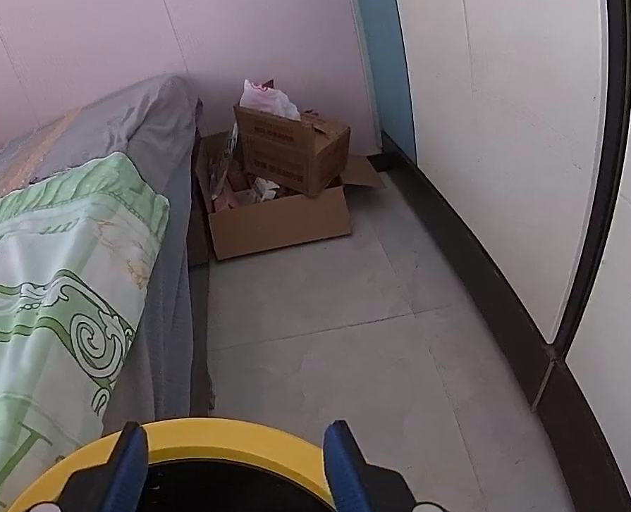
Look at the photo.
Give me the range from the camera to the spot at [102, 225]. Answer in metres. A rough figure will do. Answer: 0.53 metres
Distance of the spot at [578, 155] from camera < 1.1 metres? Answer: Yep
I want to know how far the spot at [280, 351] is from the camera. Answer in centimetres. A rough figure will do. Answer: 101 centimetres
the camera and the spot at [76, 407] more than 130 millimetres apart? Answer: Yep
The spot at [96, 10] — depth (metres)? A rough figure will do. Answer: 1.17 metres
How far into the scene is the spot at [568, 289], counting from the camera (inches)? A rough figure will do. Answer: 24 inches
